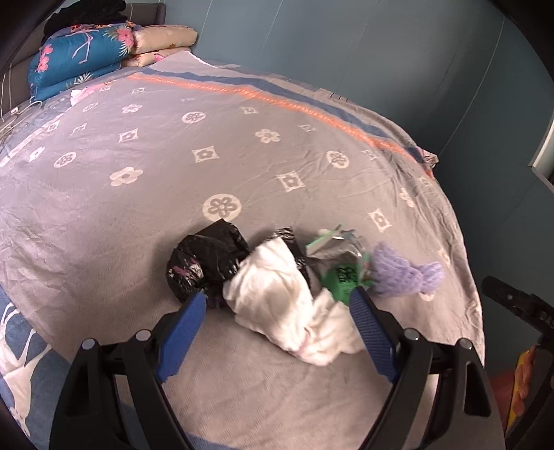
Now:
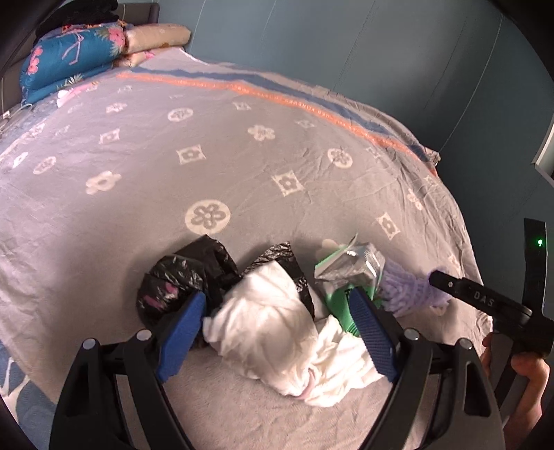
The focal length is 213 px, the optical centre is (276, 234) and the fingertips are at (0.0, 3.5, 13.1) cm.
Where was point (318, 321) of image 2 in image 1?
[314, 293]
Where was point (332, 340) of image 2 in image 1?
[325, 308]
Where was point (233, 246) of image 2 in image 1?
[243, 231]
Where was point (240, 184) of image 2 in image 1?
[249, 181]
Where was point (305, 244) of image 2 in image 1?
[304, 233]
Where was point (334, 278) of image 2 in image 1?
[324, 257]
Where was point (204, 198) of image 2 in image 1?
[218, 192]
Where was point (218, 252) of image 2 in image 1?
[233, 233]
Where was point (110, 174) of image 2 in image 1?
[133, 170]
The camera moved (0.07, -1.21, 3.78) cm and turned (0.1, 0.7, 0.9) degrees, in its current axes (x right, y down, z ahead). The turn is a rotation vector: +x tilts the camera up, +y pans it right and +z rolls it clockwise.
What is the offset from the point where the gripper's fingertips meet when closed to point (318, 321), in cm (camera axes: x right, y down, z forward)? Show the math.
Match in image 1: (314, 293)
Lens distortion: too large to triangulate
Depth by eye ≈ 14.3 cm
Right of the camera ≈ 3.0 cm
Down from the camera ≈ 6.3 cm
Offset = (right, down, depth) − fingertips = (3.0, 6.3, 14.3) − (0.0, 3.5, 13.1) = (3.0, 2.8, 1.2) cm
If I closed now, would that point be between the fingertips? no
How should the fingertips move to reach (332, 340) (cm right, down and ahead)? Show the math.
Match in image 1: (325, 308)
Lens distortion: too large to triangulate
Depth by eye ≈ 12.9 cm
Right of the camera ≈ 3.8 cm
Down from the camera ≈ 7.2 cm
Offset = (right, down, depth) − fingertips = (3.8, 7.2, 12.9) − (0.0, 3.5, 13.1) = (3.8, 3.7, -0.2) cm
If I closed now, would that point be between the fingertips? no
